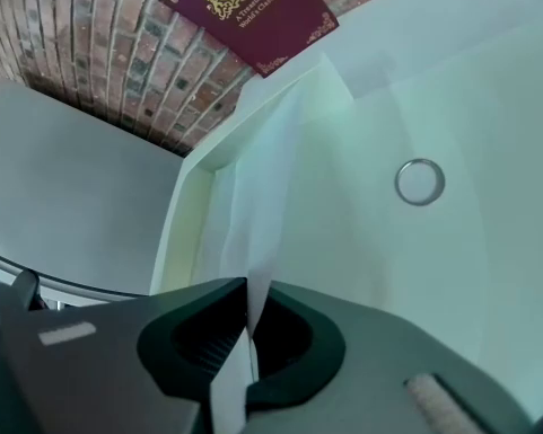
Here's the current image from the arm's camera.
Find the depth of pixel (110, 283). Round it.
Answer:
Looks like 0.35 metres.
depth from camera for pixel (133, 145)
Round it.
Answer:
It's roughly 0.40 metres from the lens.
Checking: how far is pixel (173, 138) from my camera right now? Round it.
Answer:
Around 0.51 metres.
